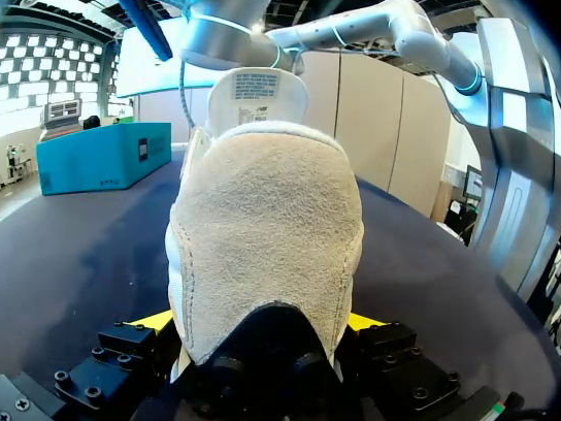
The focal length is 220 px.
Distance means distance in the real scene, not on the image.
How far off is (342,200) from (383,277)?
0.553 ft

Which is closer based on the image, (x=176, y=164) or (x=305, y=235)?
(x=305, y=235)

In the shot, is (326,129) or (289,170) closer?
(289,170)

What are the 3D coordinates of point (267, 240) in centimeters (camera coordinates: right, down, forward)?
(-0.4, 0.9, 6.5)

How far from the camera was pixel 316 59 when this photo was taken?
6.078 ft

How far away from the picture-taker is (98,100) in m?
3.394

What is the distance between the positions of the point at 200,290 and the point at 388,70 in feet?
9.098

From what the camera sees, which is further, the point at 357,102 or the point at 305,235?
the point at 357,102

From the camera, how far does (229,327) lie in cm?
6.1

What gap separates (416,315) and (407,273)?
6.6cm

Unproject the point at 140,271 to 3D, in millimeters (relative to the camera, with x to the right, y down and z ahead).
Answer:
(-125, 54, 161)

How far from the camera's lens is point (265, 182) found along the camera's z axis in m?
0.065

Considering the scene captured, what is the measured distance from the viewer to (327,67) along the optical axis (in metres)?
1.887

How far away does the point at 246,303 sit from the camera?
62 mm

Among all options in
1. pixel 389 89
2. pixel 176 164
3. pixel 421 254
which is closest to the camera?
pixel 421 254

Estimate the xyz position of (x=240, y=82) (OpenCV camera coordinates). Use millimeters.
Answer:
(-24, -86, 126)

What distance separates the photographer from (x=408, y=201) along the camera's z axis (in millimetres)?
2489

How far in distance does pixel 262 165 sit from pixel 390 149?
8.605ft

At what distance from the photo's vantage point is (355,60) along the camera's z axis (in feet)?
6.088

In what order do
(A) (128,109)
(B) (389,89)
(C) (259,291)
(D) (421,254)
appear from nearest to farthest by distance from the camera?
(C) (259,291), (D) (421,254), (B) (389,89), (A) (128,109)

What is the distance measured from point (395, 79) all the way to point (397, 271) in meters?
2.642

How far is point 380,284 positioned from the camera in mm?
188

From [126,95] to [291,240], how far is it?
185.9 centimetres
